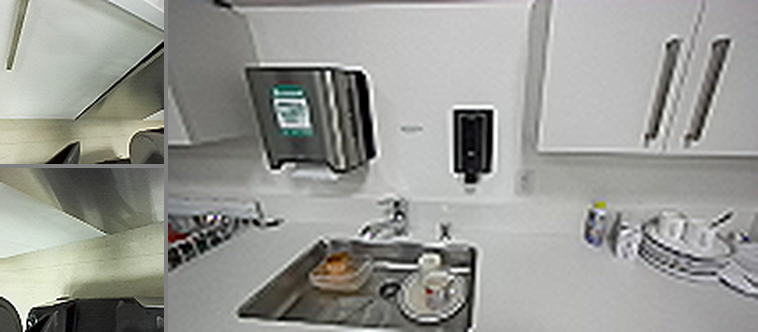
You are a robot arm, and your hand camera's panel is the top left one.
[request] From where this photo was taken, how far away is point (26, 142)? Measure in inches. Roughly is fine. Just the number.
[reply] 36
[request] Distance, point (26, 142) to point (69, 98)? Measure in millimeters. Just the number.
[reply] 367
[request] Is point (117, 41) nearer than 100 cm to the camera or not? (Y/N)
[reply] Y
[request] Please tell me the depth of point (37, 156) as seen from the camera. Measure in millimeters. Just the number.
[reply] 896
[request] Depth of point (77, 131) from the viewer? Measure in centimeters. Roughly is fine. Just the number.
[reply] 107
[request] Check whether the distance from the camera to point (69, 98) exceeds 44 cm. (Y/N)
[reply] Y
